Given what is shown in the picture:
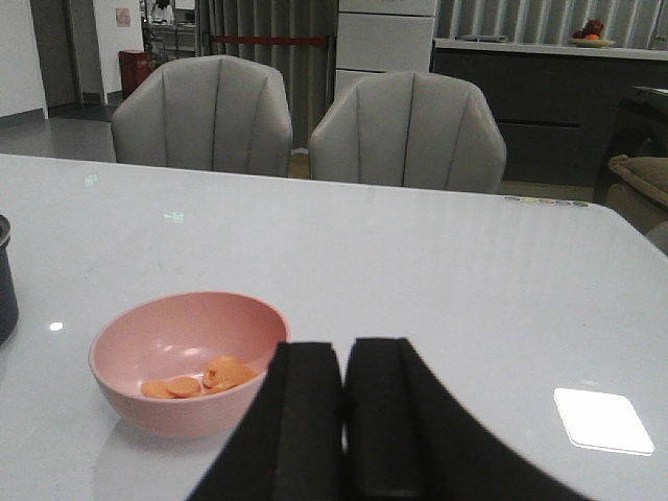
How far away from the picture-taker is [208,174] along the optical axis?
934mm

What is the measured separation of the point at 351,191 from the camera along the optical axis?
884mm

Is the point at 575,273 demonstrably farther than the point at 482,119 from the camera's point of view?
No

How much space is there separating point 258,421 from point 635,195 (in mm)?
1686

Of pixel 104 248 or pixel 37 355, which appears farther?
pixel 104 248

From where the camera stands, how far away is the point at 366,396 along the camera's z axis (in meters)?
0.099

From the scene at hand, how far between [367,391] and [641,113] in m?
2.249

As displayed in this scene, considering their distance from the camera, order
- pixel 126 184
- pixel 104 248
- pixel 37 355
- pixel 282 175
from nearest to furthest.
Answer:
1. pixel 37 355
2. pixel 104 248
3. pixel 126 184
4. pixel 282 175

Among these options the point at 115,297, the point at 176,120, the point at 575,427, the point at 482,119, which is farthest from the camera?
the point at 176,120

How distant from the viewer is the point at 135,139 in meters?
1.384

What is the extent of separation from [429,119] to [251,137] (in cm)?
48.1

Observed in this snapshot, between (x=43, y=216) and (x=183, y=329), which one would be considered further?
(x=43, y=216)

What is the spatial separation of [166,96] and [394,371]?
4.800 ft

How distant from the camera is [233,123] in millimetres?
1433

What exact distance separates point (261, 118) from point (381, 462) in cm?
135.5

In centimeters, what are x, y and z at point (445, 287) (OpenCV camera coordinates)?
(12.8, 5.5, 57.5)

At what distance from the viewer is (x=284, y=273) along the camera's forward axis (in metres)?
0.588

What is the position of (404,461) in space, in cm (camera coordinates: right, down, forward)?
(1.2, 3.6, 8.3)

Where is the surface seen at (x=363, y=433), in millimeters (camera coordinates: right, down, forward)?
(6, 34, 89)

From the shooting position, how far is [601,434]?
1.231 feet

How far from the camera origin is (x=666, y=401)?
414 millimetres

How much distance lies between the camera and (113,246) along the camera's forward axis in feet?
2.074

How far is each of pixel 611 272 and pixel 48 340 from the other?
617 mm
